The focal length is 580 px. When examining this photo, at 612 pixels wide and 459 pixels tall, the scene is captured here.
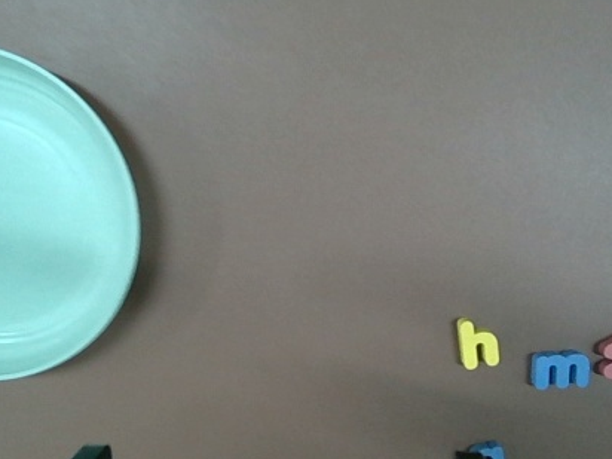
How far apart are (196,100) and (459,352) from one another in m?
0.233

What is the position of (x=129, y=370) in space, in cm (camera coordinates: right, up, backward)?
(-11.6, -9.3, -37.7)

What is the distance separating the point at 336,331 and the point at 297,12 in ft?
0.654

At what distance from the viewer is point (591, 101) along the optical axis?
0.356 meters

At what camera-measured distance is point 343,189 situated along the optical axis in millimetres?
363

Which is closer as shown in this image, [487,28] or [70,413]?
[487,28]

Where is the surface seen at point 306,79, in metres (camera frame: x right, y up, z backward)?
(0.001, 0.090, -0.354)

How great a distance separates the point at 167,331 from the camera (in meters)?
0.374

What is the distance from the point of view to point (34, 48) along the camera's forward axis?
350 millimetres

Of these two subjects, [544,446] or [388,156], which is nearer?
[388,156]

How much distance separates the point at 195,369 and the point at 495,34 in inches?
11.14

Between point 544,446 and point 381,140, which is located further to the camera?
point 544,446

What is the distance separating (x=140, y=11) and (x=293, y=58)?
0.094 metres

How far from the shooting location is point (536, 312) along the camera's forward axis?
1.231 feet

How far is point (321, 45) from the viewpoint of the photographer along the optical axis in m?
0.351

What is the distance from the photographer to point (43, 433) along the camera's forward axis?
1.258ft

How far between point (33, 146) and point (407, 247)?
9.41 inches

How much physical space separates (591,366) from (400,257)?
0.154 metres

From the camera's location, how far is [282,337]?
0.376 m

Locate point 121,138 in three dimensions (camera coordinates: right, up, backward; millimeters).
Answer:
(-113, 55, -357)

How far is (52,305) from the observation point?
0.366 m
